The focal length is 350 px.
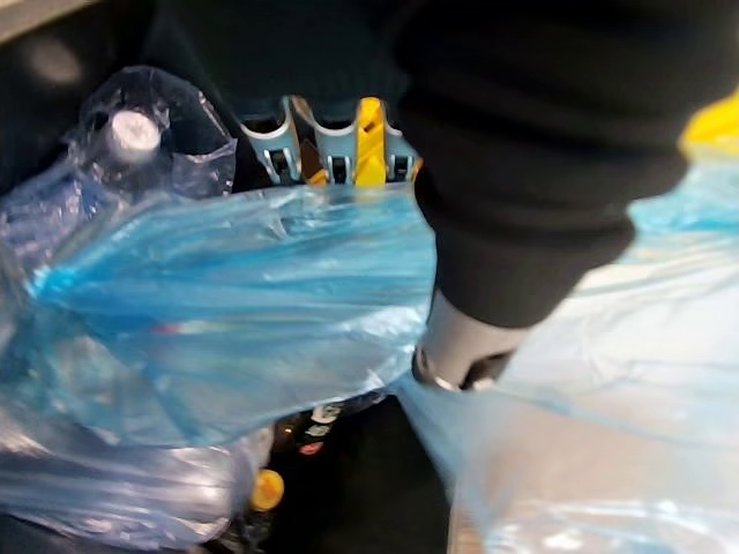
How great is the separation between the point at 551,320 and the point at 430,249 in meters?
0.078

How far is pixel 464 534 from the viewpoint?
13.2 centimetres

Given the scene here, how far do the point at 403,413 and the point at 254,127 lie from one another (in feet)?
0.449

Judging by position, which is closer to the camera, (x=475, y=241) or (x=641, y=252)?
(x=475, y=241)

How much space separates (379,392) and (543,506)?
7.6 cm

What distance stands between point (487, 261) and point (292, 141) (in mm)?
86

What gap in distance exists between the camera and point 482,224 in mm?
62

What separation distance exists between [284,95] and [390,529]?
0.158m

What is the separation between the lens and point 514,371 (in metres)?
0.159

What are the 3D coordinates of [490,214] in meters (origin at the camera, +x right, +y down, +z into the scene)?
(0.019, -0.012, 0.060)

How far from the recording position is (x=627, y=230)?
0.063 meters

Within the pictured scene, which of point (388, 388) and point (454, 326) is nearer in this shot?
point (454, 326)

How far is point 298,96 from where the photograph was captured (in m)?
0.066

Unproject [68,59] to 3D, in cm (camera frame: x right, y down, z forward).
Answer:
(-15.5, -11.2, 17.0)

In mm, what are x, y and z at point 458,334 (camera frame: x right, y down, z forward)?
(20, 12, 89)

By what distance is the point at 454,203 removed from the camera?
0.063 meters

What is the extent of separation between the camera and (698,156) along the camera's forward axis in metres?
0.170

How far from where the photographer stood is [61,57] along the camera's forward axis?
0.546ft

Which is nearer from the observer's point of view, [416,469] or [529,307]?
[529,307]

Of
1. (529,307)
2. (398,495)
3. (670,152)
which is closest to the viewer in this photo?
(670,152)

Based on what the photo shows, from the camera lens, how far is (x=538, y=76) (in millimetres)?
46

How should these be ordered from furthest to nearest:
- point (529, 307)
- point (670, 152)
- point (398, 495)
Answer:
1. point (398, 495)
2. point (529, 307)
3. point (670, 152)
